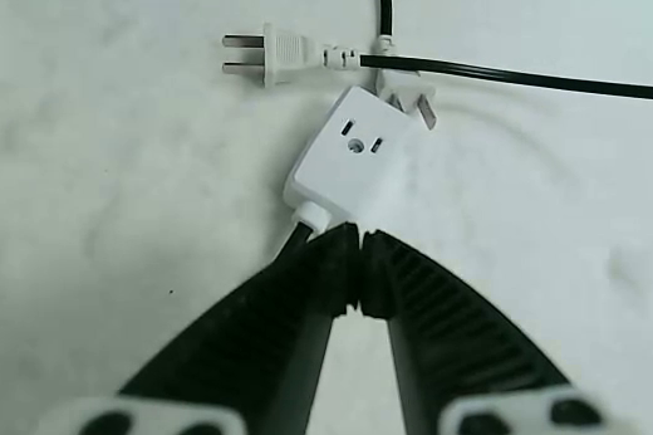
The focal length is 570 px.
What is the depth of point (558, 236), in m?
0.243
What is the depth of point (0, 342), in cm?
17.0
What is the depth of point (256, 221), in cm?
21.6
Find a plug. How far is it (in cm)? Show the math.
Pixel: (334, 182)
Endpoints: (310, 142), (382, 186)
Span in the image = sqrt((382 - 310)**2 + (186 - 142)**2) = 84 px
Actual span ~ 3.2 cm
Depth = focal length * actual span / span in the image = 570 * 3.2 / 84 = 21.7 cm
